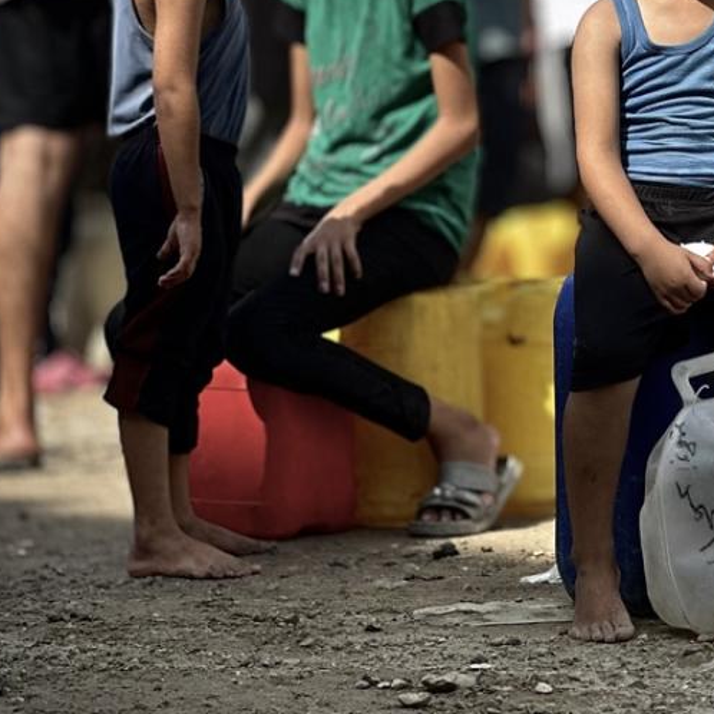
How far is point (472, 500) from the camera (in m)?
9.82
